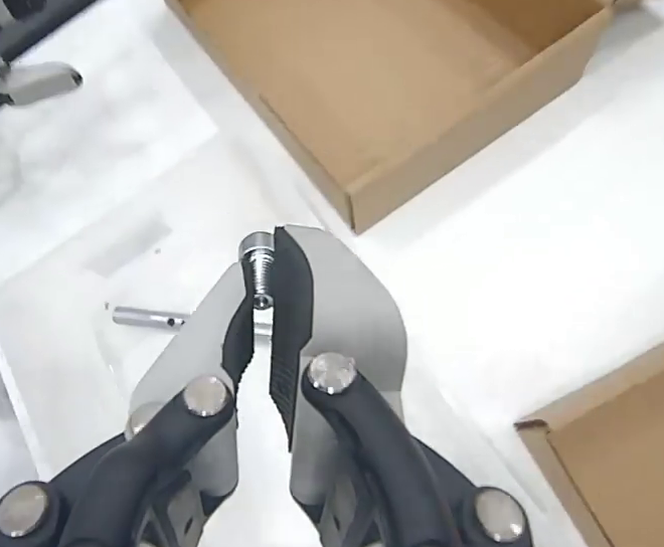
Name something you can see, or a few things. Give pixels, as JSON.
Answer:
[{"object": "small bolt", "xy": [253, 245]}]

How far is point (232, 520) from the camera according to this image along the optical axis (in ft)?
1.045

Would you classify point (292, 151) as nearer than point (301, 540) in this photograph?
No

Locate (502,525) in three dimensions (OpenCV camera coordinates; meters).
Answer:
(0.023, 0.035, 0.072)

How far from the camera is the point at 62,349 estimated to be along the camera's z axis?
360 mm

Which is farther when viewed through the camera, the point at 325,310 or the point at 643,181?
the point at 643,181

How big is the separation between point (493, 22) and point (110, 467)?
0.432m

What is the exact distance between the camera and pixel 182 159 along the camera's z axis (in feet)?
1.307

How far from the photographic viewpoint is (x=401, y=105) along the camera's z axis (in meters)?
0.392

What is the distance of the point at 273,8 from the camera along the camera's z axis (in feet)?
1.429

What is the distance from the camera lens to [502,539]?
0.071 m

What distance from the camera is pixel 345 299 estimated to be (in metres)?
0.100

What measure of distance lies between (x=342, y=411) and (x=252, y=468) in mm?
274

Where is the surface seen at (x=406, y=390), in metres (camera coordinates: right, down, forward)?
(0.046, 0.079, 0.329)

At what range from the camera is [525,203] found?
14.10 inches

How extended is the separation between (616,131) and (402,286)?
7.87 inches

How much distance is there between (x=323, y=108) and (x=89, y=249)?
0.230 meters

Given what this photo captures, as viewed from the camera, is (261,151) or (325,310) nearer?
(325,310)
